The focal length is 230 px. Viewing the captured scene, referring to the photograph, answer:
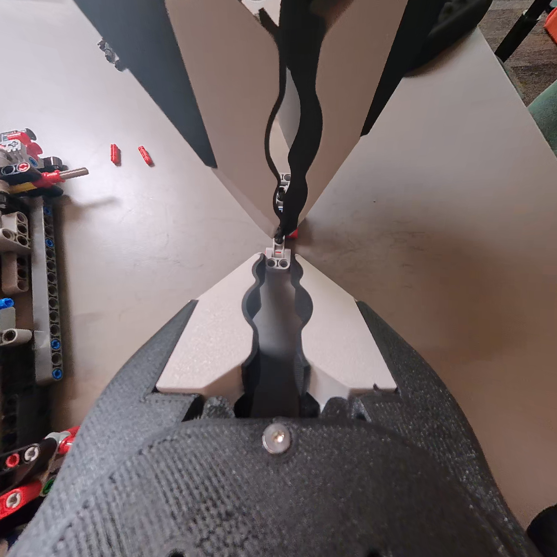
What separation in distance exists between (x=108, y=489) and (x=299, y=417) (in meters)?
0.105

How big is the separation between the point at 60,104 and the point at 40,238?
129 mm

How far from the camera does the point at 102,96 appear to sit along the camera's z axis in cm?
19.3

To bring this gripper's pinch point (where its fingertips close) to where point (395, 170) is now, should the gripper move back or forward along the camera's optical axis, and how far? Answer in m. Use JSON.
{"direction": "forward", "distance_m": 0.029}

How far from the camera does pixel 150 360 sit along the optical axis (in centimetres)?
7.1

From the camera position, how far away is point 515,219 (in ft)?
0.564

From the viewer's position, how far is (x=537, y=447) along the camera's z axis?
13.0 centimetres

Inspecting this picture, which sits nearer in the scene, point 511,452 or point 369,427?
point 369,427

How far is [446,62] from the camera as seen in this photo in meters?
0.219

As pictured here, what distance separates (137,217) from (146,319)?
0.073 meters

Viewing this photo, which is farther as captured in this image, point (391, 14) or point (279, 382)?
point (279, 382)

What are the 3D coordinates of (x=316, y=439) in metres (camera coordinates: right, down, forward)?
(0.008, 0.034, 0.050)

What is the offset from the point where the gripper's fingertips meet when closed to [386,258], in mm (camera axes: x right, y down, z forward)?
(74, 1, 7)

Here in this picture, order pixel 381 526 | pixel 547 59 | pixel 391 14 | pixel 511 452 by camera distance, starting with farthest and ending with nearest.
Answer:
pixel 547 59
pixel 511 452
pixel 391 14
pixel 381 526

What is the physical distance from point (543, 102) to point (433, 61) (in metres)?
0.106

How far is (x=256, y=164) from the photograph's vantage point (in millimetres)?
87

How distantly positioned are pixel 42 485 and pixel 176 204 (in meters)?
0.160

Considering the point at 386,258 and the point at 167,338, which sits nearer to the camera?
the point at 167,338

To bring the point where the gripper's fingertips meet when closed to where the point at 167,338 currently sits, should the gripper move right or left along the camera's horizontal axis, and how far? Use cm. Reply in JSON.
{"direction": "left", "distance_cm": 3.7}

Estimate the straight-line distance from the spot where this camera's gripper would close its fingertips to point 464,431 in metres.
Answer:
0.118

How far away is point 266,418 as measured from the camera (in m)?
0.131

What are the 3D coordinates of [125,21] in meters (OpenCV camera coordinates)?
(-0.032, -0.054, 0.049)

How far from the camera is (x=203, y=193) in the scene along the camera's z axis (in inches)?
6.70

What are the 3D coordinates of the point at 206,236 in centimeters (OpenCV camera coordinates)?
(-4.9, -2.9, 16.0)

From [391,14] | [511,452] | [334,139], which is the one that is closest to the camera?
[391,14]

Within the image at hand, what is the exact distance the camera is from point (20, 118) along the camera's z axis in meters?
0.183

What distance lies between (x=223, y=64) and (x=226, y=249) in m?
0.106
